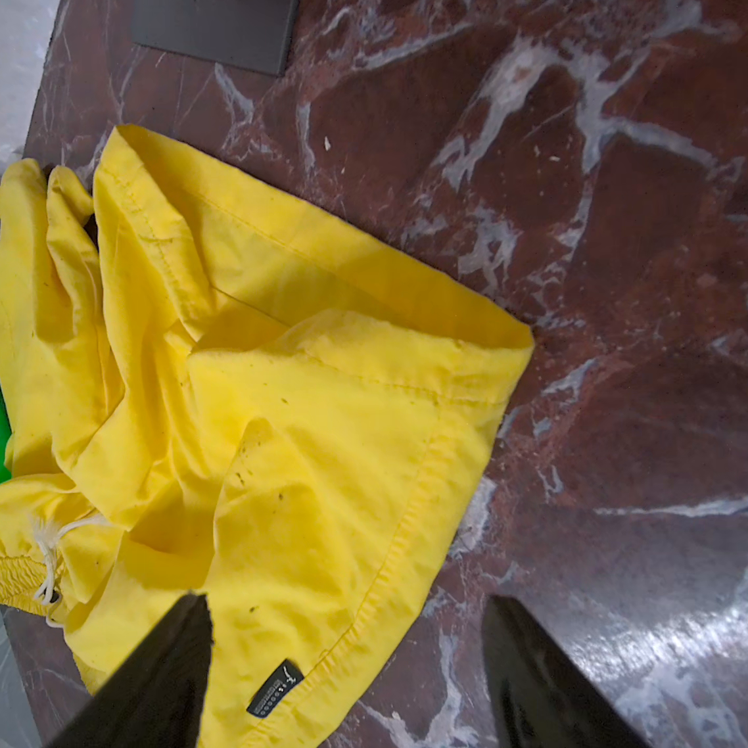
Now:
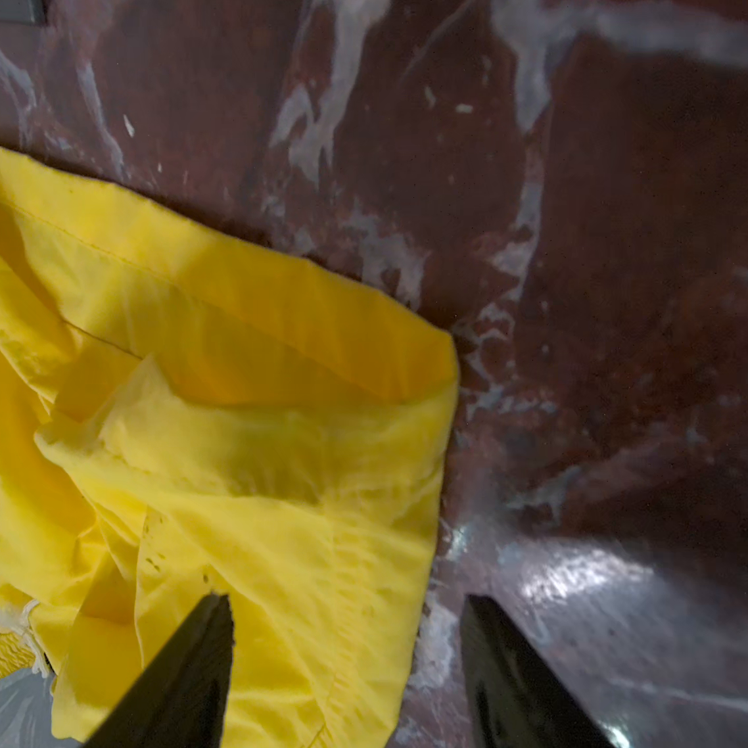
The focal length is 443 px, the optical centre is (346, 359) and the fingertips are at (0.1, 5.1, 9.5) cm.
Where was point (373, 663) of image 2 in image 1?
[423, 545]
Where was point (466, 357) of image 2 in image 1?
[533, 295]
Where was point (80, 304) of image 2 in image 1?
[238, 275]
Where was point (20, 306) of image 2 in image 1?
[192, 266]
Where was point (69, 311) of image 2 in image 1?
[221, 279]
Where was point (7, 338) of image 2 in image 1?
[178, 286]
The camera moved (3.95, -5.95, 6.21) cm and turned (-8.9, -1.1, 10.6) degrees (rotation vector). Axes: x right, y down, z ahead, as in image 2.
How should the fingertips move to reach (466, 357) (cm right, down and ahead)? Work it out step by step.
Match in image 1: (533, 295)
Lens distortion: small
Without the rotation = (533, 295) rotated by (8.9, 1.1, -10.6) degrees = (529, 186)
Disparity in y = 186 - 357 = -171 px
Pixels from centre = 186 - 359 = -173 px
Depth = (focal length × move down - pixels from centre × move ahead) / disparity = (443 × (-5.95) - (-173) × 6.21) / (-171) = (-2635.85 - (-1074.33)) / (-171) = -1561.52 / (-171) = 9.1 cm
Right of the camera = (x - centre x) × depth / focal length = (466 - 346) × 9.1 / 443 = 2.5 cm
Down from the camera = (y - centre y) × depth / focal length = (357 - 359) × 9.1 / 443 = 0.0 cm
From the fingertips = (right, down, depth) - fingertips = (2.5, 0.0, 9.1) - (0.1, 5.1, 9.5) = (2.4, -5.1, -0.4) cm
Is that point where the fingertips would close? no
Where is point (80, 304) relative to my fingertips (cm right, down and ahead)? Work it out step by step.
Match in image 1: (238, 275)
Lens distortion: small
Without the rotation = (238, 275) rotated by (8.9, 1.1, -10.6) degrees = (222, 224)
Disparity in x = 222 - 80 = 142 px
Pixels from centre = 222 - 346 = -124 px
Depth = (focal length × move right - pixels from centre × move ahead) / disparity = (443 × 3.95 - (-124) × 6.21) / 142 = (1749.85 - (-770.04)) / 142 = 2519.89 / 142 = 17.7 cm
Right of the camera = (x - centre x) × depth / focal length = (80 - 346) × 17.7 / 443 = -10.6 cm
Down from the camera = (y - centre y) × depth / focal length = (304 - 359) × 17.7 / 443 = -2.2 cm
From the fingertips = (right, down, depth) - fingertips = (-10.6, -2.2, 17.7) - (0.1, 5.1, 9.5) = (-10.7, -7.3, 8.2) cm
Is that point where the fingertips would close? no
